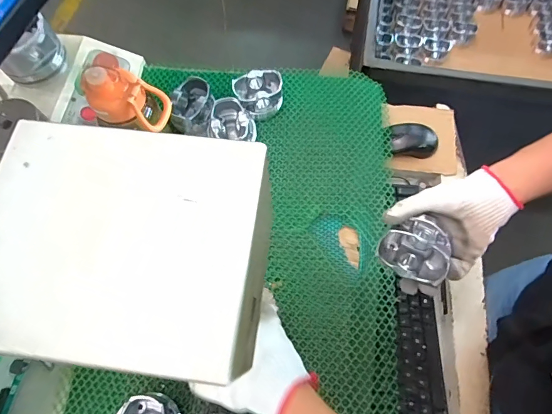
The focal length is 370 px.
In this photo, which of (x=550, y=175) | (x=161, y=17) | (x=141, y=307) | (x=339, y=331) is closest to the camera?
(x=141, y=307)

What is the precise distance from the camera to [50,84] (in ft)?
2.027

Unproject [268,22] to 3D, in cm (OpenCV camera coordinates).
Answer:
(-3.4, -85.1, 171.4)

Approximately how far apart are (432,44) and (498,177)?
874mm

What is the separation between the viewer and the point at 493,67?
1.149 m

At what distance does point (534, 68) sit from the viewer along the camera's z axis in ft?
3.733

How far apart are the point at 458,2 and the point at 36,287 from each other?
4.703 ft

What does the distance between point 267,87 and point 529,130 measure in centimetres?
60.3

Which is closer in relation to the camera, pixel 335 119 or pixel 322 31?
pixel 335 119

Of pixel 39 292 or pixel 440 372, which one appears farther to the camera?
pixel 440 372

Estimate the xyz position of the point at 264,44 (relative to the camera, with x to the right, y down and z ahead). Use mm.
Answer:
(-55, -756, 1730)

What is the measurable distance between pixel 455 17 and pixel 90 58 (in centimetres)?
109.2

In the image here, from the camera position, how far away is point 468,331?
0.571m

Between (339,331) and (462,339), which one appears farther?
(462,339)

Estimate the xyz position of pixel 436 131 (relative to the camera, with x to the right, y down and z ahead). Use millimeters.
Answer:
(297, -139, 692)

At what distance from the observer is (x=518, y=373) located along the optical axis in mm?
421

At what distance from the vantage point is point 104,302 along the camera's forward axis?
0.141 metres

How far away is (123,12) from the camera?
1.630 m

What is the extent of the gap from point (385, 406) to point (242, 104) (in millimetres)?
478

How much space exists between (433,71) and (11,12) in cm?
71.9

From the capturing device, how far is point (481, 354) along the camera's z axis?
0.555 meters

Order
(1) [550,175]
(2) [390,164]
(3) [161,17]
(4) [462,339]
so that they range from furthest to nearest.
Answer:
(3) [161,17] > (2) [390,164] > (4) [462,339] > (1) [550,175]

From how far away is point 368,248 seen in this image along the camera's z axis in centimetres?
55.0
